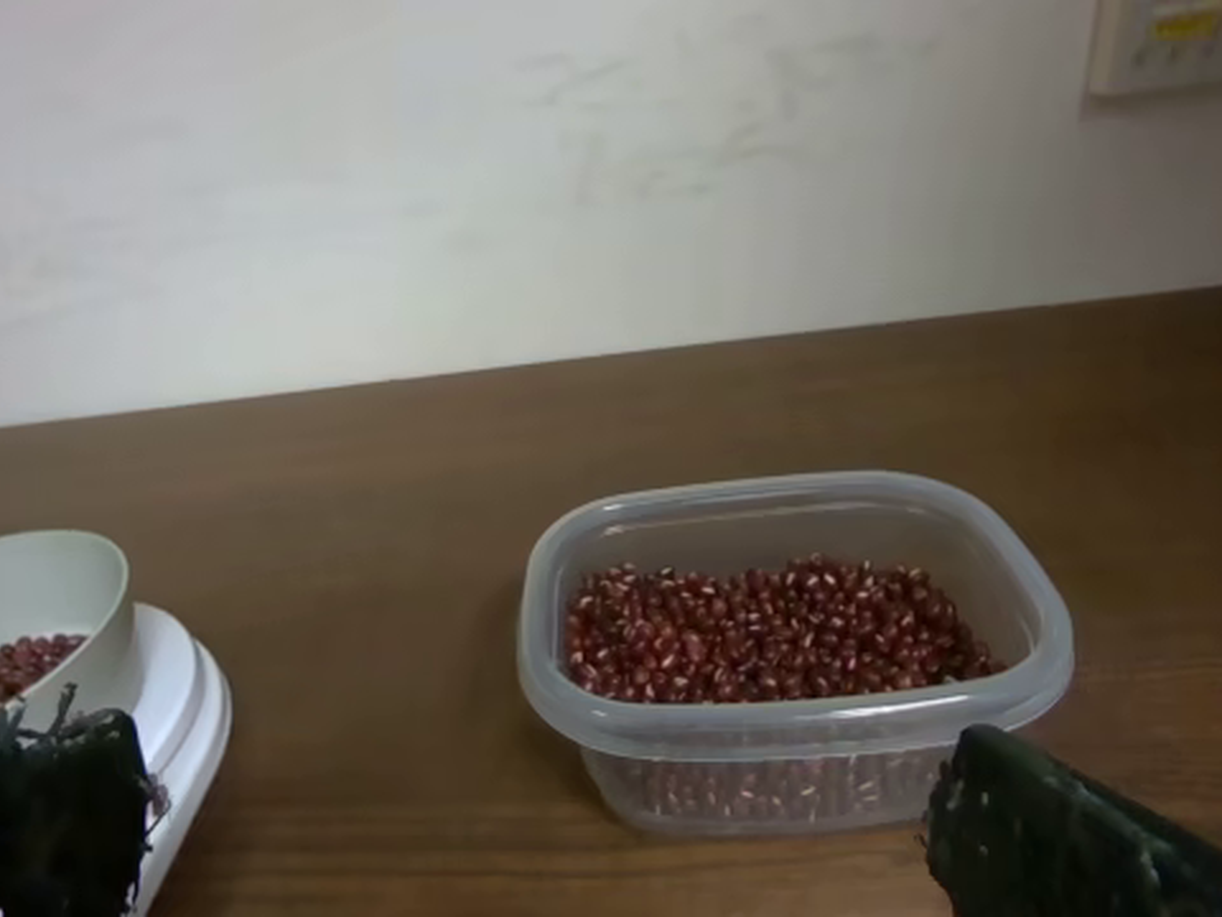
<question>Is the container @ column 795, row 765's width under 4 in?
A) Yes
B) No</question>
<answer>B)</answer>
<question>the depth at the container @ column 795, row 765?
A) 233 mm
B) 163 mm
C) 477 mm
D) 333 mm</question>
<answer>A)</answer>
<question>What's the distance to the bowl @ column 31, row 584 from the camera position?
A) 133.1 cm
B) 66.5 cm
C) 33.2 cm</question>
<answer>C)</answer>
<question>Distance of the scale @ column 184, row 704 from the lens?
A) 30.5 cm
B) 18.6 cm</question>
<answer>A)</answer>
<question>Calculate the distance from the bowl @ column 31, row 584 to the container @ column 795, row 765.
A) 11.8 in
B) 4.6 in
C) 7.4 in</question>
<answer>A)</answer>
